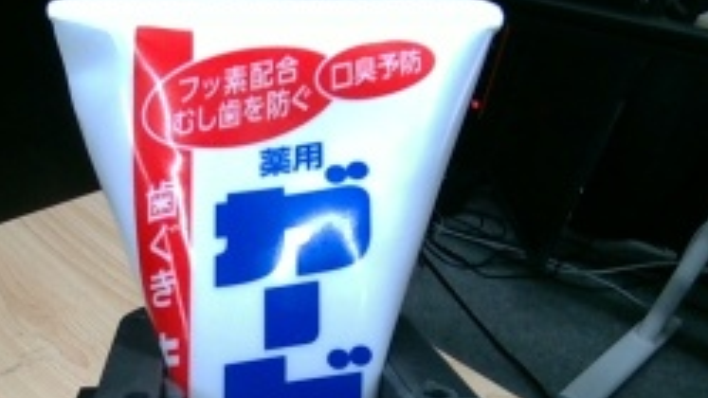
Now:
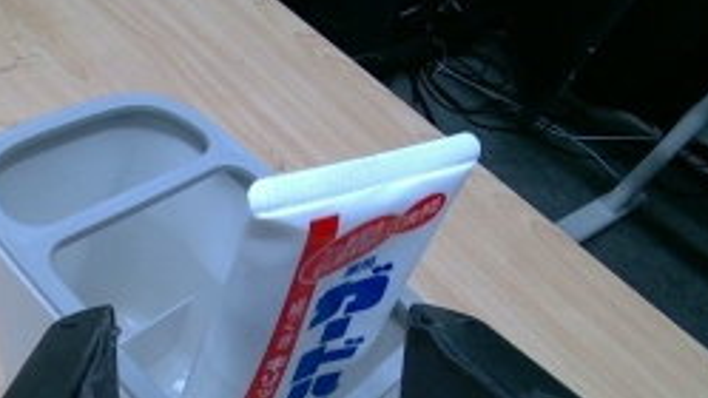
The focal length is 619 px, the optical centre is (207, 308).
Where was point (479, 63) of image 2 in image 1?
[475, 219]
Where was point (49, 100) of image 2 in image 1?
[53, 396]
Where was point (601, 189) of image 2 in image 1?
[632, 319]
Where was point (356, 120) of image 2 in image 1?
hidden
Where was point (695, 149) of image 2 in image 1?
out of view
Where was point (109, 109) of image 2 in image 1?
out of view
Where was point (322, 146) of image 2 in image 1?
hidden
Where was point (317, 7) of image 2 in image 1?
hidden
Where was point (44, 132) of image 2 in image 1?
out of view
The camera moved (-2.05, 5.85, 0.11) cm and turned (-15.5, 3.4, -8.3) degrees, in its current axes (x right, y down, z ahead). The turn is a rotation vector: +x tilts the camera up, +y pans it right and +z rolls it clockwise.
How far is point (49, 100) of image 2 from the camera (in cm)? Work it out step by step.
In image 1: (53, 396)
Lens distortion: small
Corrected for the turn = (53, 396) rotated by (15.5, -3.4, 8.3) degrees = (14, 202)
Shift in y = 202 - 100 = 102 px
Pixels from centre = 202 - 308 = -106 px
Depth = (focal length * move down - pixels from centre * move ahead) / shift = (619 * 5.85 - (-106) * 0.11) / 102 = (3621.15 - (-11.66)) / 102 = 3632.81 / 102 = 35.6 cm
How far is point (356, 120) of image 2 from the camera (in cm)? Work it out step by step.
In image 1: hidden, so can't triangulate
Estimated depth ≈ 40.2 cm
